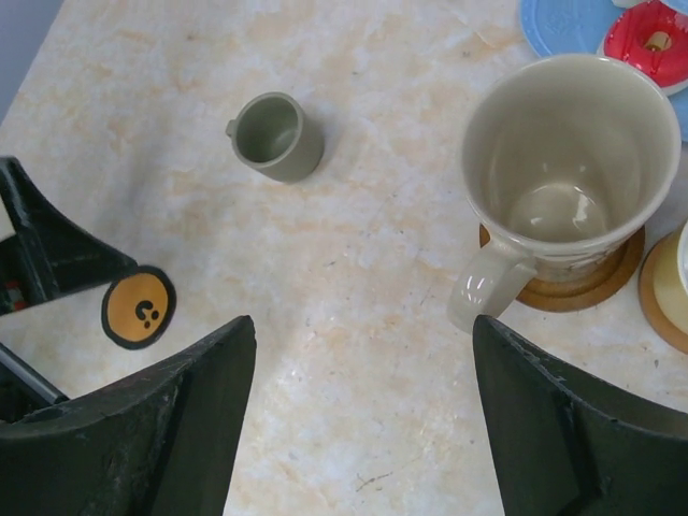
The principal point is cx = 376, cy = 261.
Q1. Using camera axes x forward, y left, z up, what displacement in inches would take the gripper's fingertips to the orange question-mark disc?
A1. (11.8, 8.9, -0.6)

